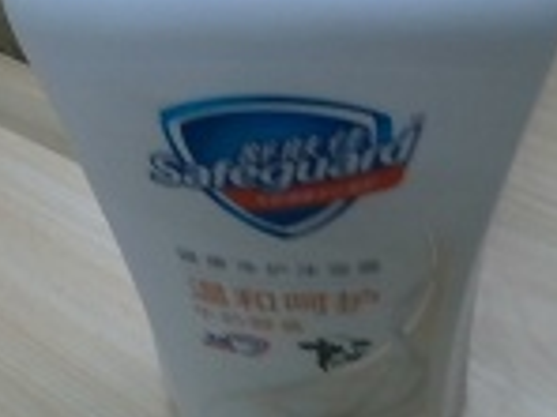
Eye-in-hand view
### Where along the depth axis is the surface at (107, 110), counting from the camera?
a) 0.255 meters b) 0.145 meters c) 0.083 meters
b

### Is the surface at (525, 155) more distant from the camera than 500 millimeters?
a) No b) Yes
a

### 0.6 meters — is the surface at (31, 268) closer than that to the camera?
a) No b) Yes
b

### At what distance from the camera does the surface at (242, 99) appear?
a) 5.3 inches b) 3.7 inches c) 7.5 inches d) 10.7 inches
a

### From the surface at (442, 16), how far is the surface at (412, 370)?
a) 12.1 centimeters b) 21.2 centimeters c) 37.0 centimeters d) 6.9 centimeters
a

